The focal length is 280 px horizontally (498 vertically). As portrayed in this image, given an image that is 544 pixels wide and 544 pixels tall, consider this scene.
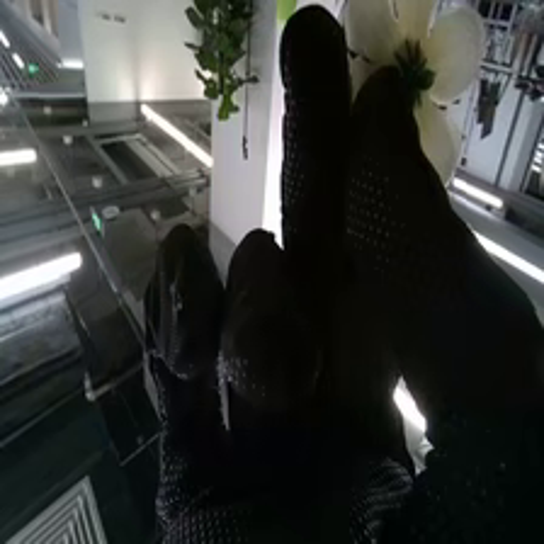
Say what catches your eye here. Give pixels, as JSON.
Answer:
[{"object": "white flower", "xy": [455, 54]}]

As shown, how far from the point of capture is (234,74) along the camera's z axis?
2.599 metres
